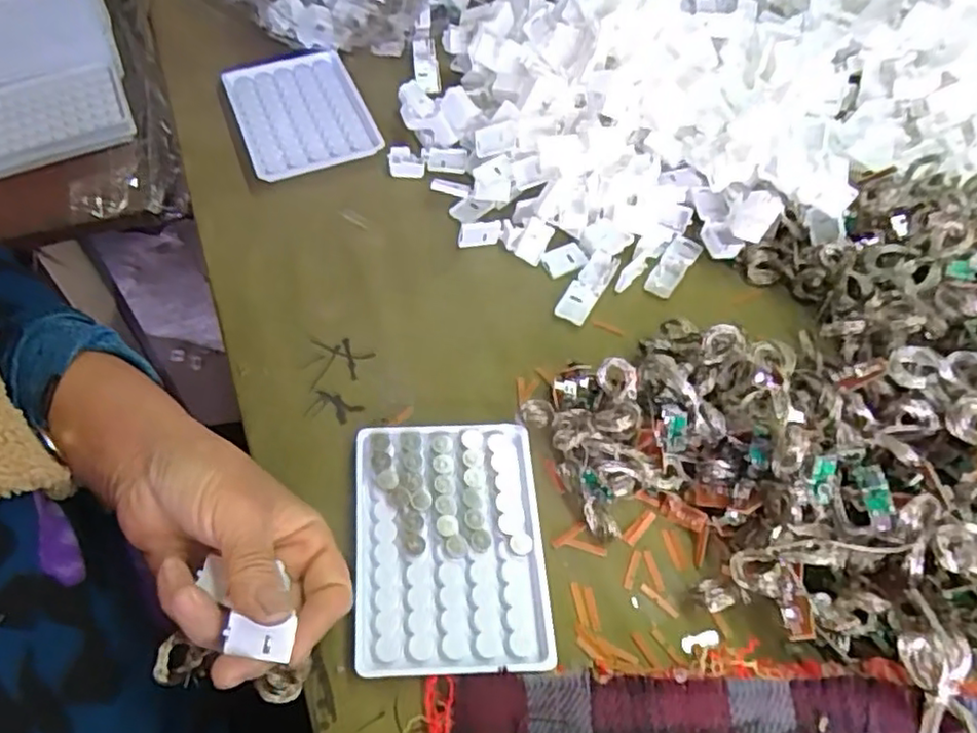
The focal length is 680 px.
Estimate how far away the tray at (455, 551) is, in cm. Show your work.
Endpoints: (453, 425), (453, 676)
Physical size ≈ 12.9 cm
Size in pixels = 676 - 425 = 251 px
Depth = focal length × physical size / size in pixels = 680 × 12.9 / 251 = 34.9 cm
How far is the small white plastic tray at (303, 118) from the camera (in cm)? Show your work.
Endpoints: (238, 131), (362, 98)
Physical size ≈ 9.8 cm
Size in pixels = √((362 - 238)² + (131 - 98)²) = 128 px
Depth = focal length × physical size / size in pixels = 680 × 9.8 / 128 = 52.1 cm
